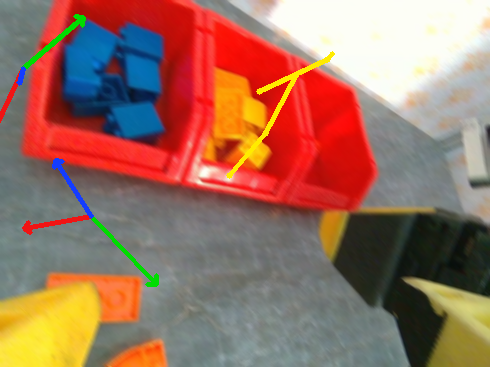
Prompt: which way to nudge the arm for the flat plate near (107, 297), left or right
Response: Left, that's it.

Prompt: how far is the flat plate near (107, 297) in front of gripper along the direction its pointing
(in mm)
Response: 94 millimetres from the fingertips.

